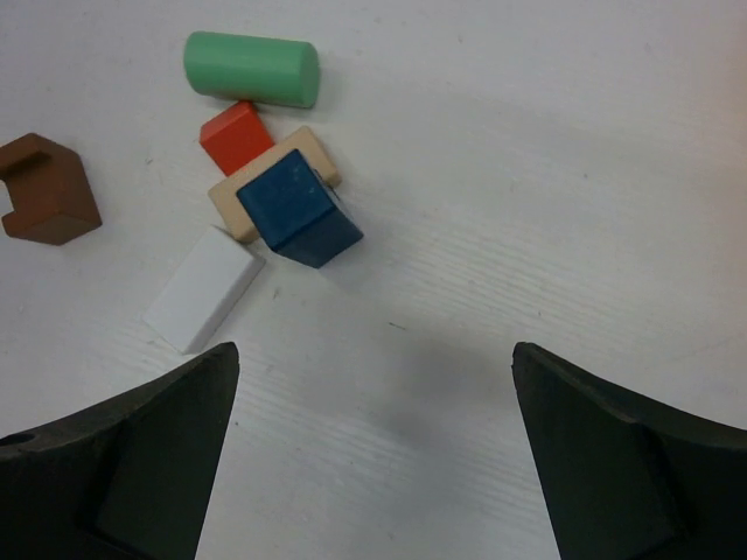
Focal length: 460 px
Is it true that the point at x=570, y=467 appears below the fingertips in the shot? Yes.
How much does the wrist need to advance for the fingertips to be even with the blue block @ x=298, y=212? Roughly 5 centimeters.
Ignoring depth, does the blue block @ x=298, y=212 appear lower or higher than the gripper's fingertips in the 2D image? In the 2D image, the blue block @ x=298, y=212 appears higher than the gripper's fingertips.
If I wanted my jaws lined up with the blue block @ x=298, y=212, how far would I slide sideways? Estimate: 3 centimeters to the left.
